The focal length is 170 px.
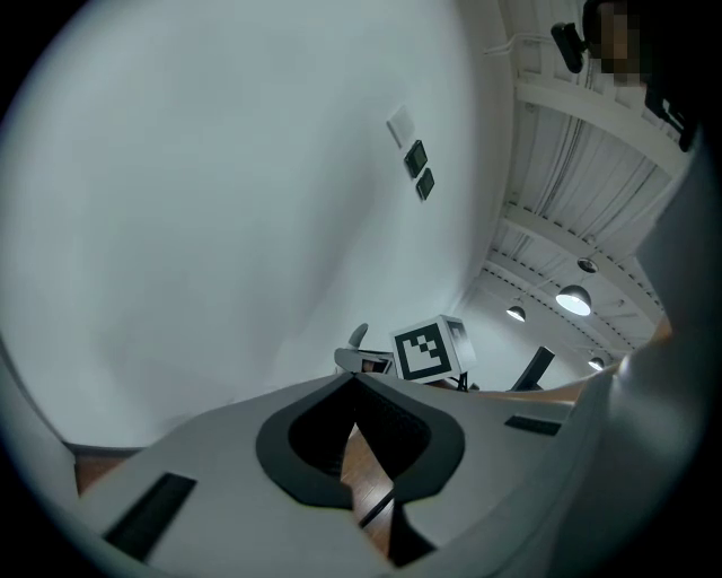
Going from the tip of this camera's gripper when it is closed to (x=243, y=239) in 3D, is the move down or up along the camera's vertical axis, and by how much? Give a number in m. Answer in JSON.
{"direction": "up", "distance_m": 0.137}

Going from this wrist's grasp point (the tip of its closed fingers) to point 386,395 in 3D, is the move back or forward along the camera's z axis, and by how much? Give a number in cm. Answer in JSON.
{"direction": "back", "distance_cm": 3.6}

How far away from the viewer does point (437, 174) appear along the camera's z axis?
563mm

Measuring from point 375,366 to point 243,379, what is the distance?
436mm

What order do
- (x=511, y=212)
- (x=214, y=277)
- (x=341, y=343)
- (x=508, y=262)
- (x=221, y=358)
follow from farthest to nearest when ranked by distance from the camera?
(x=508, y=262) → (x=511, y=212) → (x=341, y=343) → (x=221, y=358) → (x=214, y=277)

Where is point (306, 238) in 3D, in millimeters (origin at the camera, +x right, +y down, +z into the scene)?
(-114, -105, 348)

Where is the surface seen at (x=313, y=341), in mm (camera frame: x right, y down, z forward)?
(-157, 183, 553)

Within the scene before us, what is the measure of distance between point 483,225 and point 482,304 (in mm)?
3279

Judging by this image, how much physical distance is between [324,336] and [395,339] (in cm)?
45.2

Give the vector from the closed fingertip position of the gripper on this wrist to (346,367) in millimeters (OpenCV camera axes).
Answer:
(-27, 67, 132)

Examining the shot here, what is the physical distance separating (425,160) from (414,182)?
8.2 cm

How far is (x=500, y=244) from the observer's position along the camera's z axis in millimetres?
2949

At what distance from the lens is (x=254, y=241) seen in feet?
0.90

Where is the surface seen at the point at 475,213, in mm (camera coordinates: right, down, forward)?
(981, -623, 1209)

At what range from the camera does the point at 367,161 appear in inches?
13.52

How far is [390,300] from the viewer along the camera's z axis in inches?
33.03

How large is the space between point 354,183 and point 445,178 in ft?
1.71

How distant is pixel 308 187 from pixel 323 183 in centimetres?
3.4

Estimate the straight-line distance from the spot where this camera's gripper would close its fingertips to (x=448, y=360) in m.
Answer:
0.09

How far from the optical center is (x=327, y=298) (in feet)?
1.63

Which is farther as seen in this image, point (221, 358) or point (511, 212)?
point (511, 212)

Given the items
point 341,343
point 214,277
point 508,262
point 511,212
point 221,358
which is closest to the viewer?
point 214,277

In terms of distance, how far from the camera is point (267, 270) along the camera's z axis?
32.2 centimetres

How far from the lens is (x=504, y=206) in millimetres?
1931

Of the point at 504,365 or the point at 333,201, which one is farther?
the point at 504,365

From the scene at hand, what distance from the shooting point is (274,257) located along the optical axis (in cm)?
31.9

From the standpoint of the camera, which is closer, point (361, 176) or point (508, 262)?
point (361, 176)
